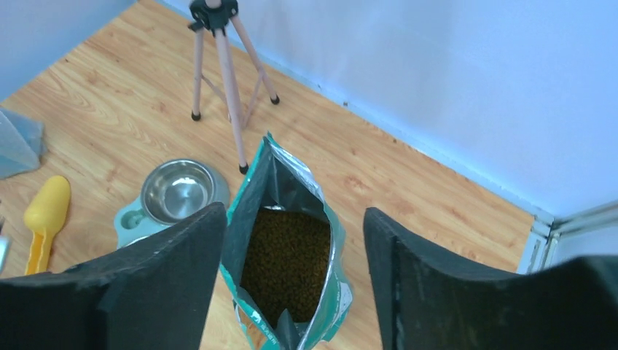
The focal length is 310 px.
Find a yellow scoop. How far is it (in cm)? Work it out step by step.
Position in the image: (48, 208)
Opposite edges: (27, 262), (60, 176)
Size in the image = √((60 − 27)² + (262 − 176)²) = 92 px
Physical size ≈ 16.6 cm
Distance = focal length × physical size / size in the image = 310 × 16.6 / 92 = 55.9 cm
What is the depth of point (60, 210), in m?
0.578
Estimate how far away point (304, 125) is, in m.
0.712
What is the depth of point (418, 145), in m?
0.713
